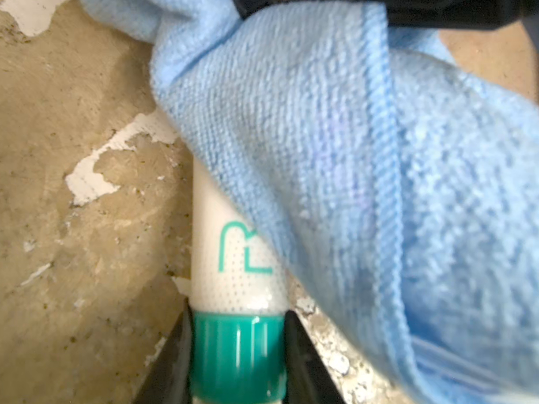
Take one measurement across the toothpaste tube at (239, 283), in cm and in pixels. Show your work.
True size ≈ 2.7 cm
Edge pixels: (190, 282), (286, 284)
Apparent size = √((286 - 190)² + (284 - 282)²) = 96 px
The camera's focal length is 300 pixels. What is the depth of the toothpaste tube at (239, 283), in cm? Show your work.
Distance from the camera = focal length · true size / apparent size = 300 · 2.7 / 96 = 8.4 cm
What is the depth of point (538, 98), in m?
0.16
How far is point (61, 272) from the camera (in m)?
0.10
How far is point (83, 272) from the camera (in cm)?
10.3
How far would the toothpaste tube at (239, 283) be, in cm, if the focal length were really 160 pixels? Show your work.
Distance from the camera = focal length · true size / apparent size = 160 · 2.7 / 96 = 4.5 cm
